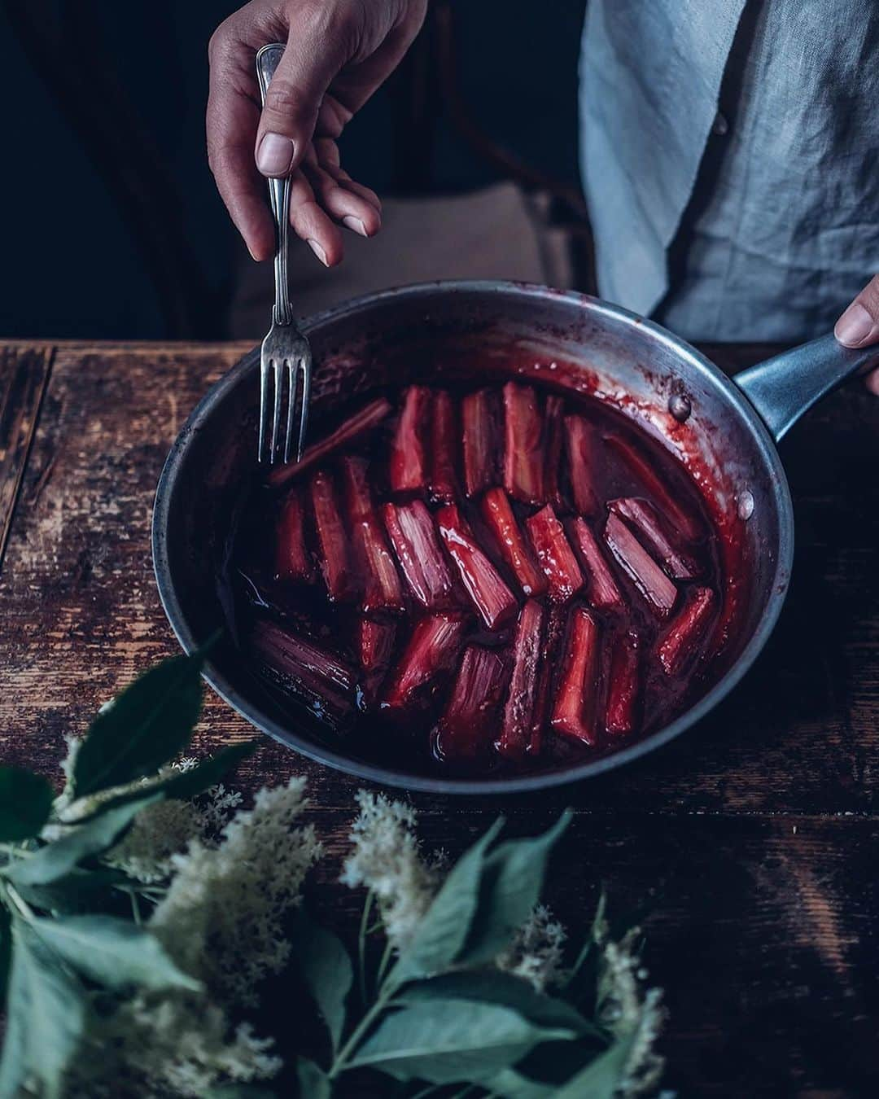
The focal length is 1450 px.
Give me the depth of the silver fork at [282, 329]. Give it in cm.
63.3 centimeters

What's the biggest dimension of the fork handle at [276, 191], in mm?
120 millimeters

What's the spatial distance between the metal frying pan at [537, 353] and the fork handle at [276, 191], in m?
0.148 meters

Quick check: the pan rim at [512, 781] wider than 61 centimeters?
no

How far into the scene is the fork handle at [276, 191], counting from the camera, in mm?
623 millimeters

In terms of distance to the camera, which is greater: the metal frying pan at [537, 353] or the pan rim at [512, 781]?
the metal frying pan

